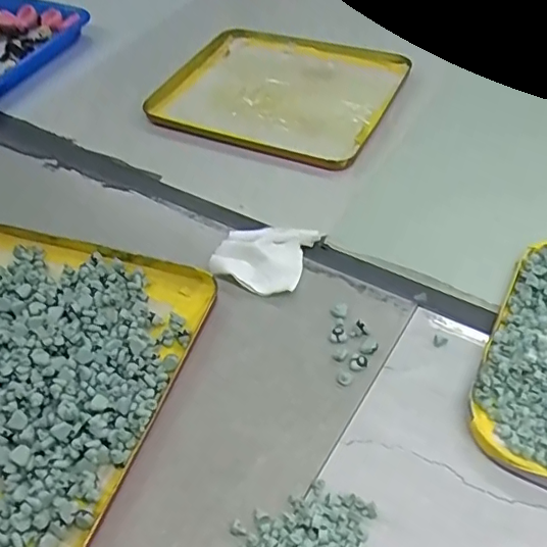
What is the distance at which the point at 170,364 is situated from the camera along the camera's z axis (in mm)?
418

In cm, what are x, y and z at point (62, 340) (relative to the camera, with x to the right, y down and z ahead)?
(-15.4, 4.9, 42.5)

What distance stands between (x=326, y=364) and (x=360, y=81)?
36.1 centimetres

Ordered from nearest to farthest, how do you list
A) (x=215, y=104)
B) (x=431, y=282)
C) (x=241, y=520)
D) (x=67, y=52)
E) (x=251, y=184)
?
1. (x=241, y=520)
2. (x=431, y=282)
3. (x=251, y=184)
4. (x=215, y=104)
5. (x=67, y=52)

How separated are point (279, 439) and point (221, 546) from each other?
7.4 cm

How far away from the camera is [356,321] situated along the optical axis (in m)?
0.43

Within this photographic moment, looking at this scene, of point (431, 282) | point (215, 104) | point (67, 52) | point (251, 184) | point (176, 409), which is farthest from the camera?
point (67, 52)

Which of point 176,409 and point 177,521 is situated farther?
point 176,409

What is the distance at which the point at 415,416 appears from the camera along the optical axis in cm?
38.4

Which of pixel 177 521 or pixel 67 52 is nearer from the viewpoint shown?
pixel 177 521

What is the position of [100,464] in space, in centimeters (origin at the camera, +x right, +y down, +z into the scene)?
(-11.1, 12.2, 37.2)

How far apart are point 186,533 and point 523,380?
236mm

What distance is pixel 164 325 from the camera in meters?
0.44

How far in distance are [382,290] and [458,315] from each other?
0.199ft

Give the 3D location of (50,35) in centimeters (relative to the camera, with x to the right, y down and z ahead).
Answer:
(-28.4, -30.3, 74.0)

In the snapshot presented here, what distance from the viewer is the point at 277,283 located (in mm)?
466

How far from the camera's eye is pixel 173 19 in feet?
2.27

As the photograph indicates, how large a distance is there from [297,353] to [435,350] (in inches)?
3.88

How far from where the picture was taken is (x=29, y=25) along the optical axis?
0.76 metres

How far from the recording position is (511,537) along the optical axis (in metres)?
0.33

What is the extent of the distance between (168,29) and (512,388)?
55.4 cm

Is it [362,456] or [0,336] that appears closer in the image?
[362,456]

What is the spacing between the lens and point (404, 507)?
0.35 meters
